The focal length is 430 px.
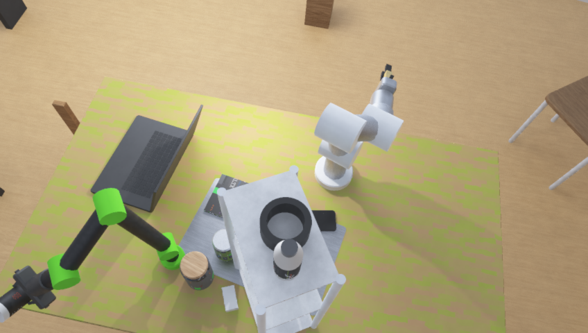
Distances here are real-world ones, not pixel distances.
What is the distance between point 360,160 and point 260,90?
145.2 centimetres

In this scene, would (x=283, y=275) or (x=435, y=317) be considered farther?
(x=435, y=317)

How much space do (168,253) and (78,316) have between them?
35.5 centimetres

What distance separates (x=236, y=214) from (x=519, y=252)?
7.030 feet

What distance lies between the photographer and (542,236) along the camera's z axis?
8.306 ft

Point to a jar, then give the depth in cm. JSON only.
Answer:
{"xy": [197, 270], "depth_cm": 127.9}

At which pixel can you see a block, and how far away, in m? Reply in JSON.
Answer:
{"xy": [229, 298], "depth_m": 1.365}

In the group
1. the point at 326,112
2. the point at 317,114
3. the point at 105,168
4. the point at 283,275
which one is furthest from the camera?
the point at 317,114

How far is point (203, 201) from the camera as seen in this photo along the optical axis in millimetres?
1543

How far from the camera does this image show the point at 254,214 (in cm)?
91.4

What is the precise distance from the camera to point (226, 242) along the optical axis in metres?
1.36

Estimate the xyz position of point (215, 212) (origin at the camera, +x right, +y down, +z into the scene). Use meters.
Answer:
(-0.273, 0.161, 1.514)

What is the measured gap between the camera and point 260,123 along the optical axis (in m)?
1.72

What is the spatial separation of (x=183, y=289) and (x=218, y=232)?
220 millimetres

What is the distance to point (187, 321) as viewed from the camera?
1.35m

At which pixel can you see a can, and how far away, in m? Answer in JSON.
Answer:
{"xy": [222, 245], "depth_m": 1.355}

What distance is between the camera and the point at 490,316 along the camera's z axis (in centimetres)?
140.5

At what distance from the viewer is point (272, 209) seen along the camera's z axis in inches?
34.37

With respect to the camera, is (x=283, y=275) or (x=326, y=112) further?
(x=326, y=112)

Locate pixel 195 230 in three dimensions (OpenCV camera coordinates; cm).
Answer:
(-33.7, 22.0, 148.9)
